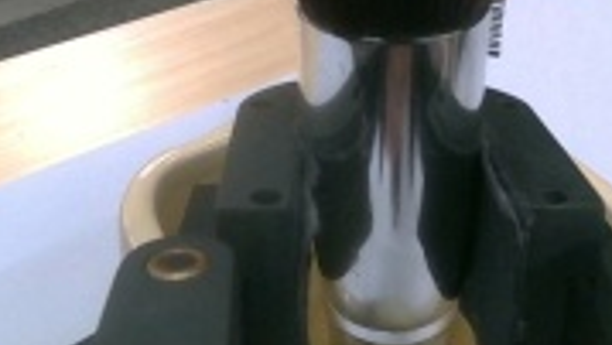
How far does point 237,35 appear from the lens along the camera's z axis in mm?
384

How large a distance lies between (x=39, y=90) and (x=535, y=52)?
237mm

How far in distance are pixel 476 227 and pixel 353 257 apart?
0.015 meters

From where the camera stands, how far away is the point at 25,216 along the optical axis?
25.8 cm

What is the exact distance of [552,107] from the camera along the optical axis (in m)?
0.330

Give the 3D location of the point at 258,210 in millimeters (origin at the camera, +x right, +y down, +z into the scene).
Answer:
(-5, 4, 76)

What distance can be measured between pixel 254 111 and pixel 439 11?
0.109ft

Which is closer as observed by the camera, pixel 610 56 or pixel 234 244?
pixel 234 244

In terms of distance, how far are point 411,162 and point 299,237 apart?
15 millimetres

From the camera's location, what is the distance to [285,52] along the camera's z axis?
376mm

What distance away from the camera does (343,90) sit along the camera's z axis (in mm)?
79

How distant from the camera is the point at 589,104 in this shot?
336 mm

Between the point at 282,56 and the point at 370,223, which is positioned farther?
the point at 282,56

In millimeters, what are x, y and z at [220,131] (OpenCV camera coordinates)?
(-15, -8, 135)

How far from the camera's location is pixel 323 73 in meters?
0.080

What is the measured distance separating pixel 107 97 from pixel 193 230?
0.269 meters

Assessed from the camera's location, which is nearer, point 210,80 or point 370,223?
point 370,223

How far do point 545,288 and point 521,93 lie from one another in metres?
0.274

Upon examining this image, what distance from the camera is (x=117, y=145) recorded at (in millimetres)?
289

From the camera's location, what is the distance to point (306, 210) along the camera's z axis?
8.3cm

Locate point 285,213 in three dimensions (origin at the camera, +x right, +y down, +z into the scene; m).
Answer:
(-0.002, 0.004, 0.076)
